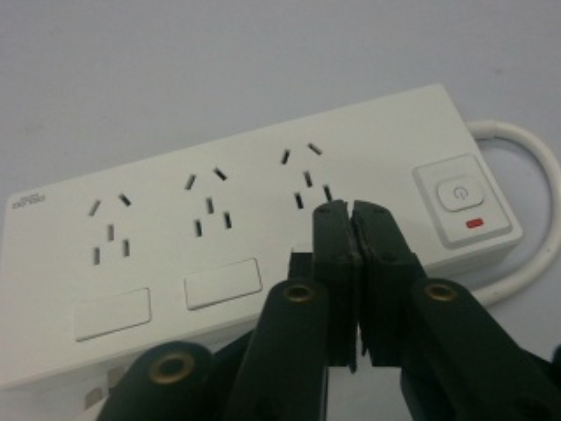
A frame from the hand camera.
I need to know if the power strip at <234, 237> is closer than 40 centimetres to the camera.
yes
